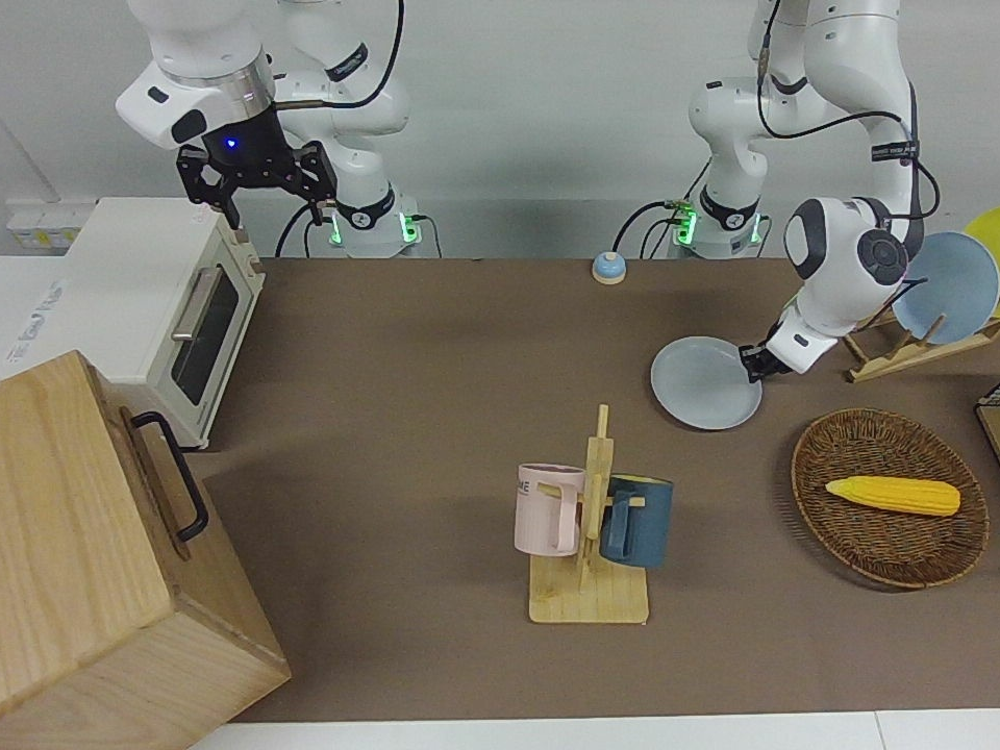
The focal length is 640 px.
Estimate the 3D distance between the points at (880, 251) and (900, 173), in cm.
15.6
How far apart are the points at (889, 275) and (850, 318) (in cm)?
7.4
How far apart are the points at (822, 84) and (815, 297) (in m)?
0.28
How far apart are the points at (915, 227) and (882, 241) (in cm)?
11.2
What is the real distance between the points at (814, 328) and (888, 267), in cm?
12.5
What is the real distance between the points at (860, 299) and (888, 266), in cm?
4.8
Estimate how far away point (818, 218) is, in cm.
82.3
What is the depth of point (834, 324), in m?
0.83
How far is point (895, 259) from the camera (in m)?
0.77
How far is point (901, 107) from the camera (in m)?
0.81
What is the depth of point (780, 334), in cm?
87.1
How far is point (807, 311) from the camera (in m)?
0.85
